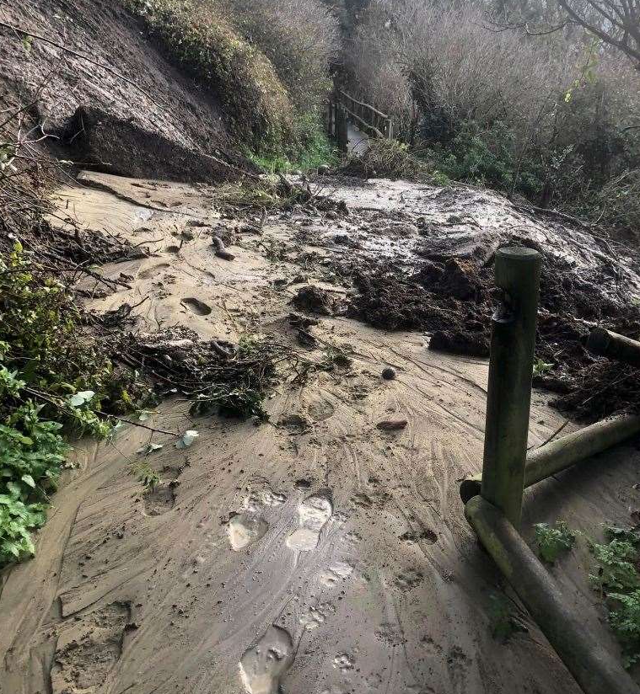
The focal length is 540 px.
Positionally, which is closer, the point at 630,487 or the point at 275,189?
the point at 630,487

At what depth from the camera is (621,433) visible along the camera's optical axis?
3611 millimetres

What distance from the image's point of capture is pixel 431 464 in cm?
368

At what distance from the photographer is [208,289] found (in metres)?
5.78

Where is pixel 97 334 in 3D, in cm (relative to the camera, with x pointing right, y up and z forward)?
(-187, 10, 460)

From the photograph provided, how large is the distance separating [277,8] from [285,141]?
20.5ft

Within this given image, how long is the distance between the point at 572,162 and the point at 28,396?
50.1 feet

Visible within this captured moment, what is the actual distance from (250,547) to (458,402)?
6.99 feet

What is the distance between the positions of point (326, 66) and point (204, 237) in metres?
16.1

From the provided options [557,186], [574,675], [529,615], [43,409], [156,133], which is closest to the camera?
[574,675]

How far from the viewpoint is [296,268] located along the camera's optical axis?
669 centimetres

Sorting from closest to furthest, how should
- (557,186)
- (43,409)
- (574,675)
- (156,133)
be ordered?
(574,675)
(43,409)
(156,133)
(557,186)

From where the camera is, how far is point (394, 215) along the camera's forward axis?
29.8 ft

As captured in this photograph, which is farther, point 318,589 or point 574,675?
point 318,589

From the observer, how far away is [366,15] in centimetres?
2466

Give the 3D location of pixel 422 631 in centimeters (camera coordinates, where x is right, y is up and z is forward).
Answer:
(49, -134, 258)

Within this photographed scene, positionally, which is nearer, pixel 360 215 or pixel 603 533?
pixel 603 533

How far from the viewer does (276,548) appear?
301 cm

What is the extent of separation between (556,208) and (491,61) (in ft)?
18.4

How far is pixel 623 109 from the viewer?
1433cm

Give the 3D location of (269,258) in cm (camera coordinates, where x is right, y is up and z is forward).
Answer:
(-64, 113, 686)

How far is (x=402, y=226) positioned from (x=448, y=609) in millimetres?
6586

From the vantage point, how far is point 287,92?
16413mm
